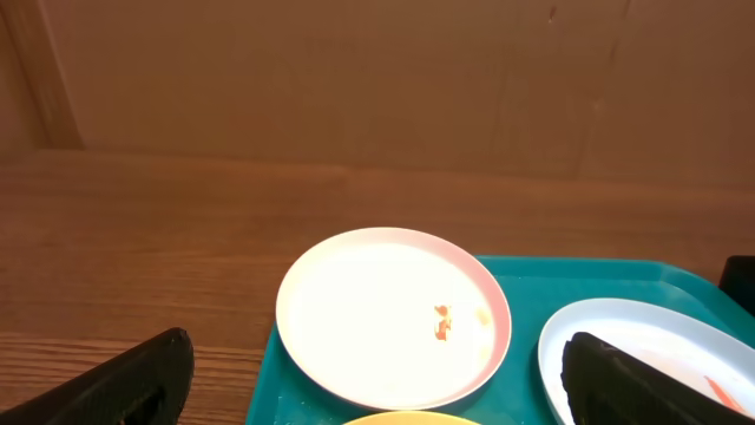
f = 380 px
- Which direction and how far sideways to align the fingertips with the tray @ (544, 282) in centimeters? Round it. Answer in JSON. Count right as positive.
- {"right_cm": 17}
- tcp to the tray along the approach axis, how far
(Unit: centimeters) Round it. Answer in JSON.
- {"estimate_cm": 25}
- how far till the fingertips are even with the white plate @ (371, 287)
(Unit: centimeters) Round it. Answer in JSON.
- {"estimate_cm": 21}
